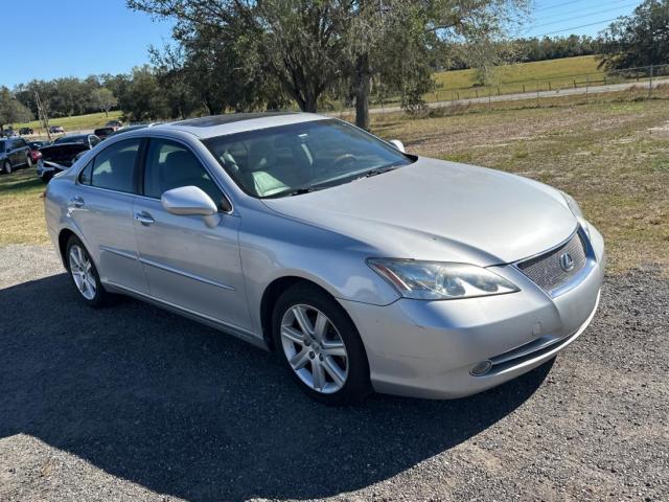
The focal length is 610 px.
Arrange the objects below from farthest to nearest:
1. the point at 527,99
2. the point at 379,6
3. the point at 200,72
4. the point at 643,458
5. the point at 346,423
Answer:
the point at 527,99 → the point at 200,72 → the point at 379,6 → the point at 346,423 → the point at 643,458

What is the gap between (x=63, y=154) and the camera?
2055 cm

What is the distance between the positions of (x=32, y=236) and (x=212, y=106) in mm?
21338

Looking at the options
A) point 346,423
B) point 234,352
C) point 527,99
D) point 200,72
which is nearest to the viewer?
point 346,423

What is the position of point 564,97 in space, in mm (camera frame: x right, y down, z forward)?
(12987, -8628, 34281)

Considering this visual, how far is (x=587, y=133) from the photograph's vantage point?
16547mm

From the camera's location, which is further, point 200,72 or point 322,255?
point 200,72

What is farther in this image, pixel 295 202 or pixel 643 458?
pixel 295 202

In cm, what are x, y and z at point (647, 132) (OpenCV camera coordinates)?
(776, -294, 1509)

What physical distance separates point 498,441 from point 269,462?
117cm

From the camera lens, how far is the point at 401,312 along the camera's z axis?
9.75ft

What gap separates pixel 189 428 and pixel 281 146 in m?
2.02

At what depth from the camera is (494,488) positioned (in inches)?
107

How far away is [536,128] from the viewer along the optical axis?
20.6m

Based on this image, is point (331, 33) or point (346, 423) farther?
point (331, 33)

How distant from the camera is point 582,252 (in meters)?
3.58

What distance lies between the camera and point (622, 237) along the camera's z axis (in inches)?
241

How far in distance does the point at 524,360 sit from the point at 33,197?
1718 centimetres

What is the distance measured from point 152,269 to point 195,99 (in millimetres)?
26849

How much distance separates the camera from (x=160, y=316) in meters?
5.38

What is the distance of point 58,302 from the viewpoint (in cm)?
612

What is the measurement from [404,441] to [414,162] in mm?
2332

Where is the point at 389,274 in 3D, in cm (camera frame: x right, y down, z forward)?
(28, 12, 305)
